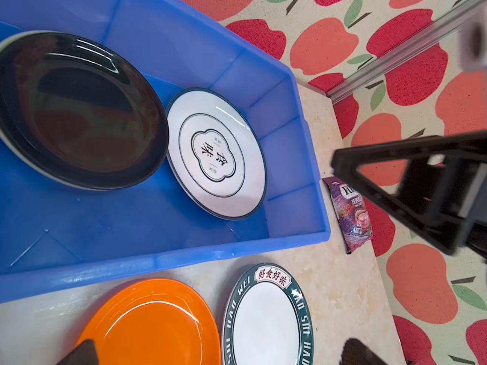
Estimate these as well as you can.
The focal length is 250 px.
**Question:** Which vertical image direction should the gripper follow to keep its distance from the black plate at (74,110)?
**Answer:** down

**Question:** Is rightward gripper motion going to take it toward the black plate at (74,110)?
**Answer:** nope

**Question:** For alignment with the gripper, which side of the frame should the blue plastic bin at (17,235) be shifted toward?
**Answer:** right

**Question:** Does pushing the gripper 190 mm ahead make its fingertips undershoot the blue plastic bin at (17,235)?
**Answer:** nope

